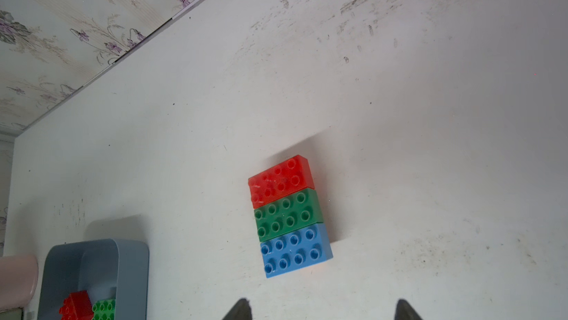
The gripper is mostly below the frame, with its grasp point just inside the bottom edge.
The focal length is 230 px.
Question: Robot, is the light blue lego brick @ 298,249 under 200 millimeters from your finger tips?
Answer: Yes

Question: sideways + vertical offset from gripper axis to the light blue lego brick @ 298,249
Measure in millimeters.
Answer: 18 millimeters to the left / 60 millimeters down

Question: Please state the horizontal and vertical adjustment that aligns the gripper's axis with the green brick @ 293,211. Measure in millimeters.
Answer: 24 millimeters to the left / 36 millimeters down

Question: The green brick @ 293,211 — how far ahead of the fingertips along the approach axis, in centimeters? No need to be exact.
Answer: Approximately 12 centimeters

